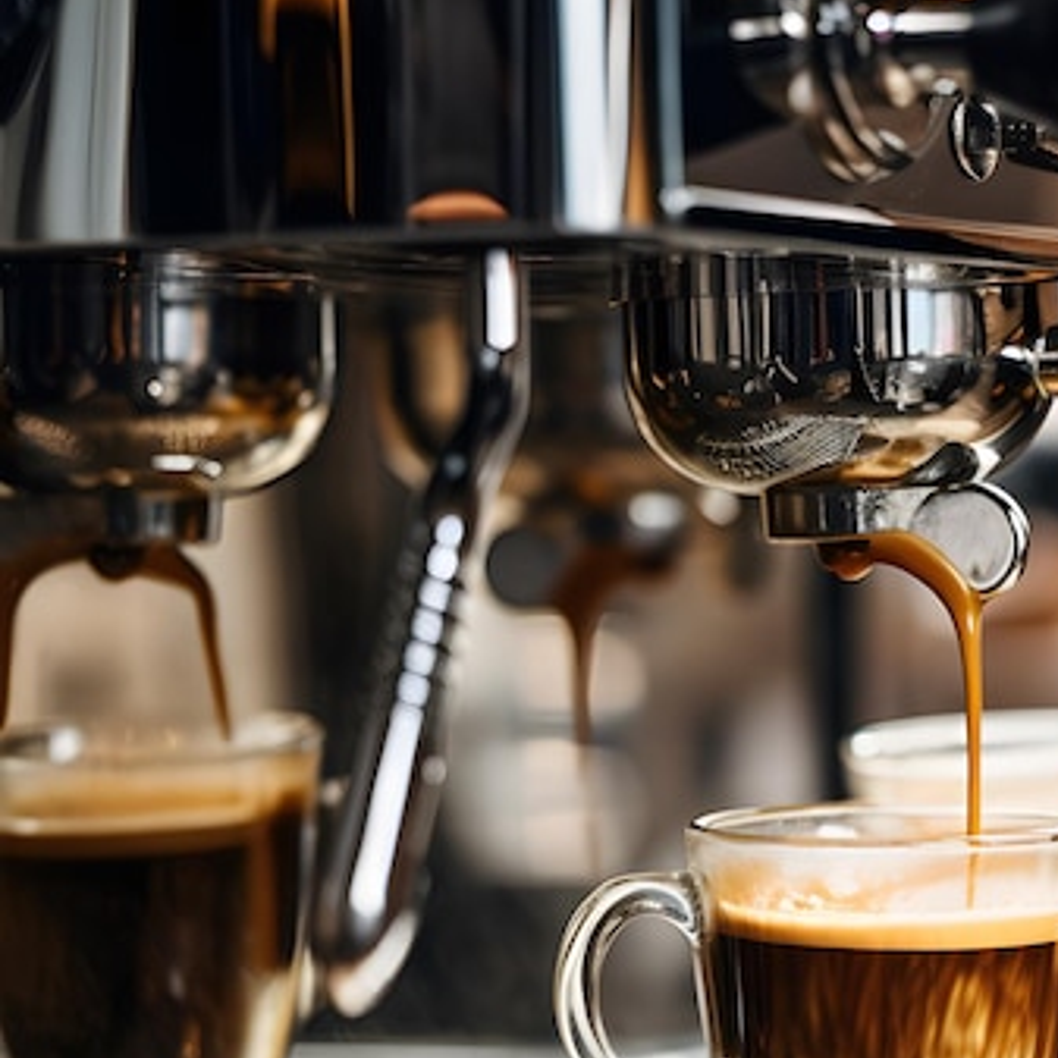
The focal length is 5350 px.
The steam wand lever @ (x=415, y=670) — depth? approximately 82 cm
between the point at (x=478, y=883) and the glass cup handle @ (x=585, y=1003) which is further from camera the point at (x=478, y=883)
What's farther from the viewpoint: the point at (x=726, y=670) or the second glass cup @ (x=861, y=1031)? the point at (x=726, y=670)
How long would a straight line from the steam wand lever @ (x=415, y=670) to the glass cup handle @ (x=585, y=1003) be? approximately 12 cm
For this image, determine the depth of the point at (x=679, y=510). approximately 112 cm
